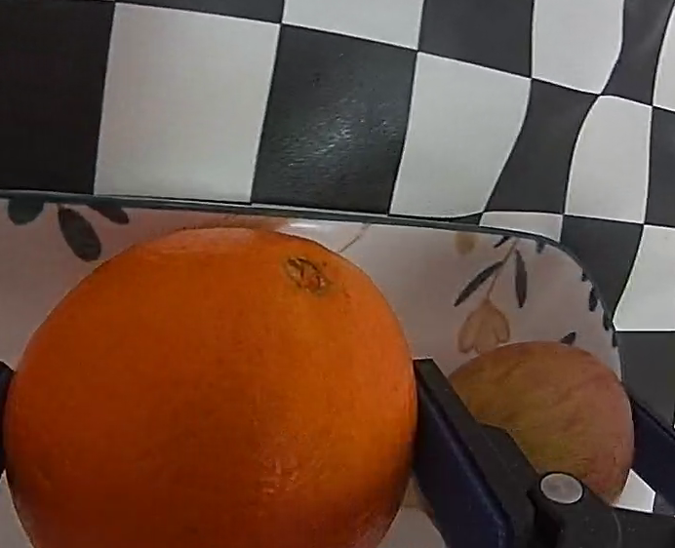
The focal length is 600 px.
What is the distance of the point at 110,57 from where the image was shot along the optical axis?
0.327 feet

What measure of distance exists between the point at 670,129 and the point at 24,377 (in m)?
0.209

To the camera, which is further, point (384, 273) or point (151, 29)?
point (384, 273)

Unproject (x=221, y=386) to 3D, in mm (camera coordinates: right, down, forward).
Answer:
(-15, 15, 80)

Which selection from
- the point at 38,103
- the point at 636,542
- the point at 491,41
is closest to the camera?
the point at 636,542

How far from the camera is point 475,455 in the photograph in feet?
0.287

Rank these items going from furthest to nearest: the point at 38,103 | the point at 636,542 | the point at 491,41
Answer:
the point at 491,41, the point at 38,103, the point at 636,542

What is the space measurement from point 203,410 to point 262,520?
1.8cm

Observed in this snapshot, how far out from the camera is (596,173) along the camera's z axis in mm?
174

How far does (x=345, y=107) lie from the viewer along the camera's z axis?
129 mm

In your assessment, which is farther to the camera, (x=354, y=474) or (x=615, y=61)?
(x=615, y=61)

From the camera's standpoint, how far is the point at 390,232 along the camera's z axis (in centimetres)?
14.1

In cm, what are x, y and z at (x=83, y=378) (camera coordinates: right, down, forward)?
(-3.5, 1.6, 7.9)

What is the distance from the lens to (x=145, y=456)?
7.6 cm

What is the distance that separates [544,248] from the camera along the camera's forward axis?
0.545ft

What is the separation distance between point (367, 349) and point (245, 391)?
0.84 inches

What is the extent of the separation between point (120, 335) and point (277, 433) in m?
0.026

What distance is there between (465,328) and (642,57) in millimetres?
104

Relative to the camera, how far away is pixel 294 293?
8.9 cm

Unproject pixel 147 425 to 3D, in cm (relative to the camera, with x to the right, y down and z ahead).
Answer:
(-2.5, 2.1, 7.7)

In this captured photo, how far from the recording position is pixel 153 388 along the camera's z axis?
0.078m

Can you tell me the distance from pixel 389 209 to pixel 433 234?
1.3cm

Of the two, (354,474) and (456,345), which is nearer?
(354,474)
